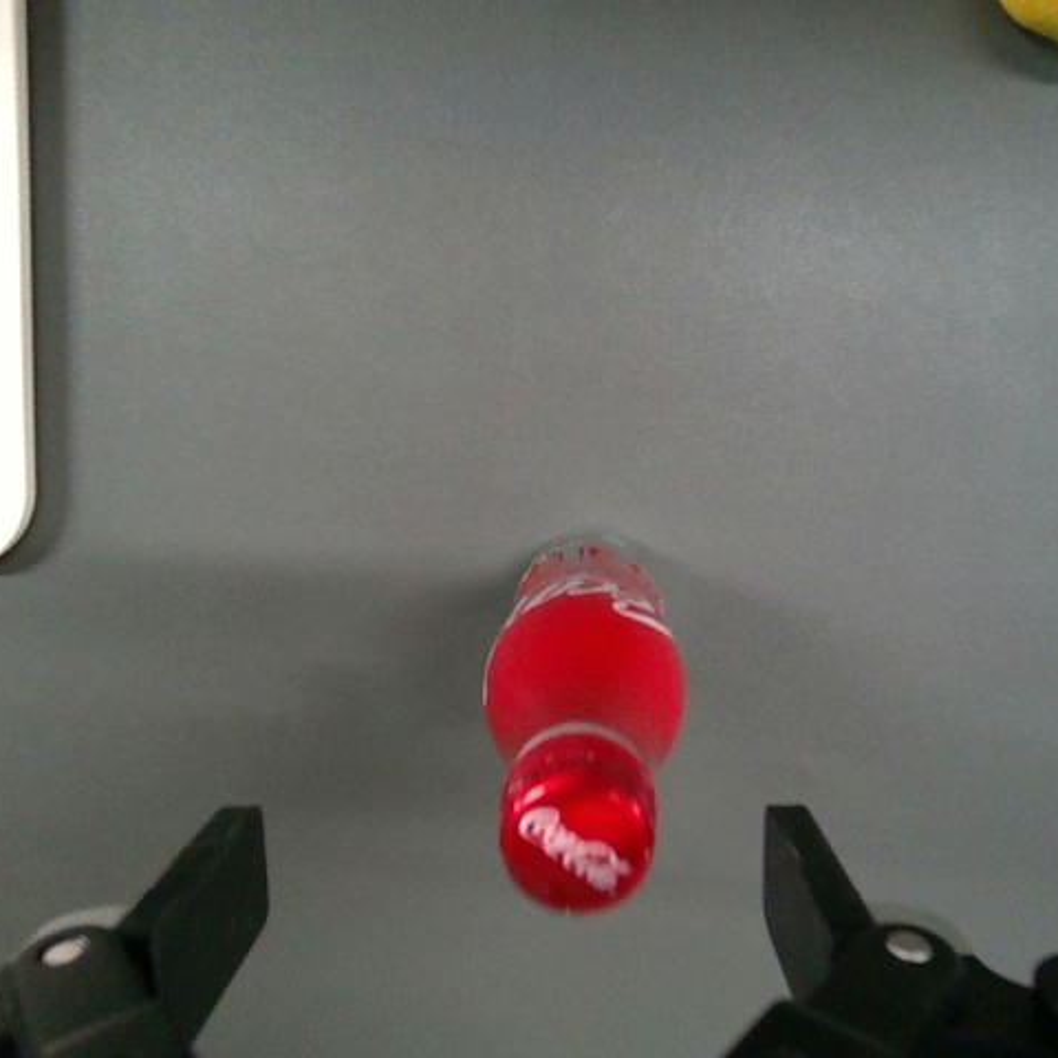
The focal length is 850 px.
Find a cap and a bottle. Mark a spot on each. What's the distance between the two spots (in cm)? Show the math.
Cap: at (580, 799), depth ≈ 14.9 cm
Bottle: at (585, 677), depth ≈ 19.3 cm
Offset across the image ≈ 1.4 cm
Depth offset = 19.3 − 14.9 = 4.4 cm
Straight-line distance = √(offset across the image² + depth offset²) = √(1.4² + 4.4²) = 4.6 cm
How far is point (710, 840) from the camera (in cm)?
33.1
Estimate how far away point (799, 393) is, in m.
0.307
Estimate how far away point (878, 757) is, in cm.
32.5
